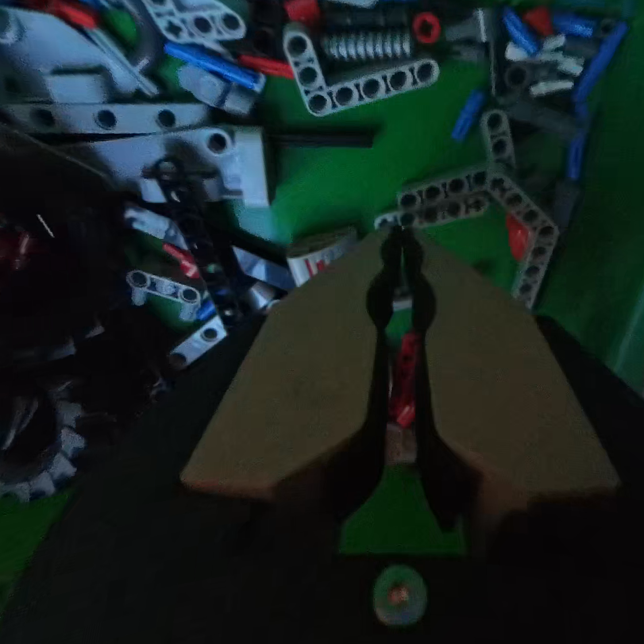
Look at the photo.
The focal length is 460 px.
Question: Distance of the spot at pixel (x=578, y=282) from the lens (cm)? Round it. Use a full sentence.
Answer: In camera coordinates, the spot at pixel (x=578, y=282) has a depth of 14 centimeters.

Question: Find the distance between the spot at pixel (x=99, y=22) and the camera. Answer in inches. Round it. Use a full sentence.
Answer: The z-distance from the camera to the spot at pixel (x=99, y=22) is 5 inches.

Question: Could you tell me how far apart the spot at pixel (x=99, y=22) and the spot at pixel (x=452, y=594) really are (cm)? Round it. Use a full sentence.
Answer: The distance separating the spot at pixel (x=99, y=22) and the spot at pixel (x=452, y=594) is roughly 15 centimeters.

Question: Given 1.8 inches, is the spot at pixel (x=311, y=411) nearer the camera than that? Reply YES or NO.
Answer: NO

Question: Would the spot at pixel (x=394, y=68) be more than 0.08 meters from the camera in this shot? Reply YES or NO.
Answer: YES

